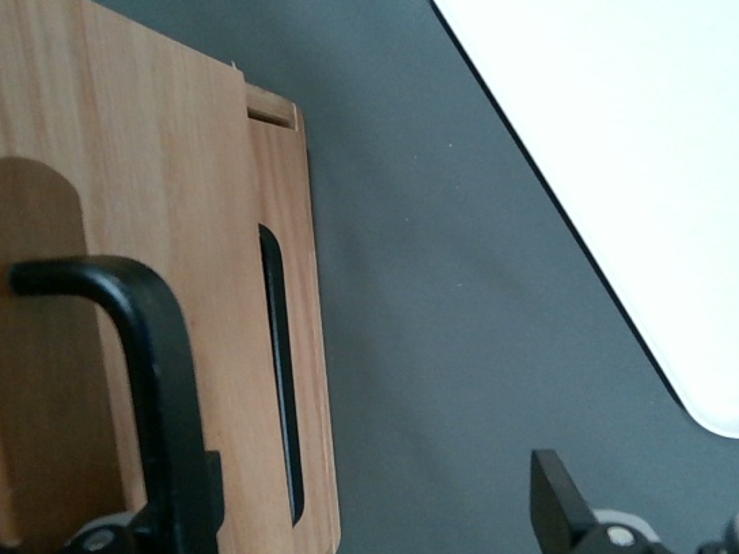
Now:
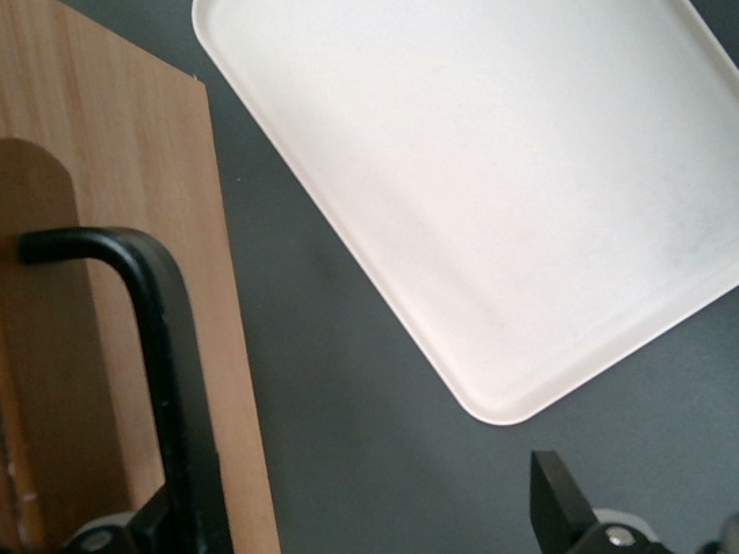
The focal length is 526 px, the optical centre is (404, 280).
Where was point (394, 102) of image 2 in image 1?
[649, 68]
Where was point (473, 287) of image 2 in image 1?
[717, 283]
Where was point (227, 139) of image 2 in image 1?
[445, 101]
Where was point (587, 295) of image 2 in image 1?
out of view
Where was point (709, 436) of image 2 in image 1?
out of view
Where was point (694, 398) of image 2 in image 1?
out of view
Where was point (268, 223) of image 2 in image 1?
[482, 196]
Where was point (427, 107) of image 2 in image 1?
[689, 76]
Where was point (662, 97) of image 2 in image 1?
out of view
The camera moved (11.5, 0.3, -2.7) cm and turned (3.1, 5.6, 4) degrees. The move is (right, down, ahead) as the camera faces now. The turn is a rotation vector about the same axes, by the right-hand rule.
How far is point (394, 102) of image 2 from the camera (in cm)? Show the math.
In image 1: (649, 68)
Lens distortion: small
With the camera's turn undone = (649, 68) rotated by (-3.1, -5.6, -4) degrees = (572, 94)
Shift in x = 572 - 394 = 178 px
Pixels from centre = 572 - 404 = 168 px
Depth = (focal length · move right - pixels from centre · move ahead) / shift = (526 · 11.5 - 168 · (-2.7)) / 178 = (6049 - (-453.6)) / 178 = 6502.6 / 178 = 36.5 cm
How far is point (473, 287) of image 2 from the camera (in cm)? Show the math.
In image 1: (717, 283)
Lens distortion: small
With the camera's turn undone = (717, 283) rotated by (-3.1, -5.6, -4) degrees = (652, 292)
Shift in x = 652 - 473 = 179 px
Pixels from centre = 652 - 404 = 248 px
Depth = (focal length · move right - pixels from centre · move ahead) / shift = (526 · 11.5 - 248 · (-2.7)) / 179 = (6049 - (-669.6)) / 179 = 6718.6 / 179 = 37.5 cm
